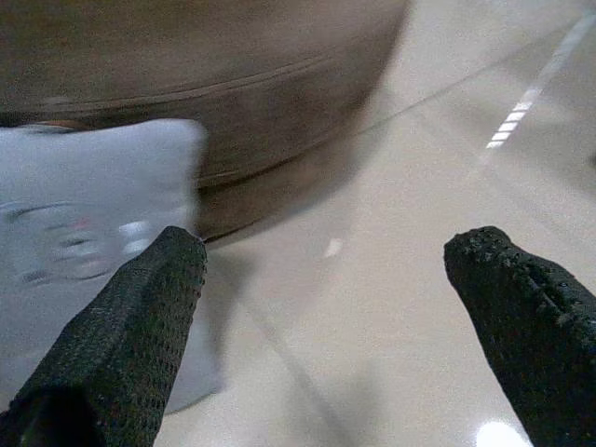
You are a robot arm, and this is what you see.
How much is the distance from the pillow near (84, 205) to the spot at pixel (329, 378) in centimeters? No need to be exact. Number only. 43
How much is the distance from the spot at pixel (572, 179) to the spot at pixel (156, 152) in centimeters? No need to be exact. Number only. 90
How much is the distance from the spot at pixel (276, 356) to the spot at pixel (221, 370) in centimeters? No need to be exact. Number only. 8
